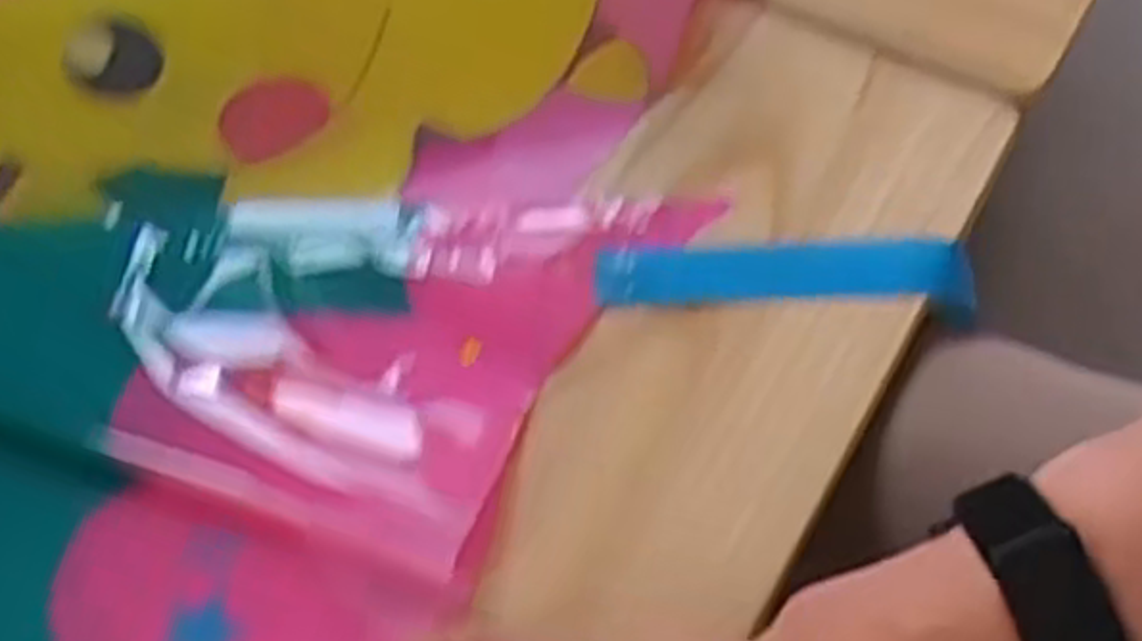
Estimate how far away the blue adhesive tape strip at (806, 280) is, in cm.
49.5
